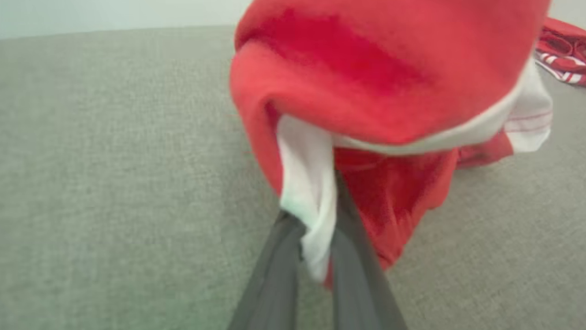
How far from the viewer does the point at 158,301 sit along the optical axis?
0.312 feet

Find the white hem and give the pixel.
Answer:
[308, 191]

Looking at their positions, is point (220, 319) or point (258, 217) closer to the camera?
point (220, 319)

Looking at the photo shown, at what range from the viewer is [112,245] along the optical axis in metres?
0.11

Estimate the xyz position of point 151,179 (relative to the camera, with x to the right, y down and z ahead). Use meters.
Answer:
(-0.062, 0.006, 0.127)

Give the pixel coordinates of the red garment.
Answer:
[394, 41]

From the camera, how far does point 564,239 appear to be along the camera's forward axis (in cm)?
12.7

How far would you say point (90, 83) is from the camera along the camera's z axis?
177 millimetres

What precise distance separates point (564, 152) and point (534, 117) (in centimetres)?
9.5

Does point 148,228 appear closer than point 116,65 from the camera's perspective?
Yes

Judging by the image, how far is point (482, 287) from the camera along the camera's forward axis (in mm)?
108

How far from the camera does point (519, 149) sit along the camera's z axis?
0.409ft

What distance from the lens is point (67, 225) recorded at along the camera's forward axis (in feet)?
0.36

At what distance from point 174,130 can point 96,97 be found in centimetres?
5.9

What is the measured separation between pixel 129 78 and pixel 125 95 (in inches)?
0.86

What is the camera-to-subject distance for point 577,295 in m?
0.11

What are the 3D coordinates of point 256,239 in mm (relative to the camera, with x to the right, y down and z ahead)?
(-14, 30, 112)

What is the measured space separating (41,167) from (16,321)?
68 mm

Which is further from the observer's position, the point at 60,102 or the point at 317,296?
the point at 60,102
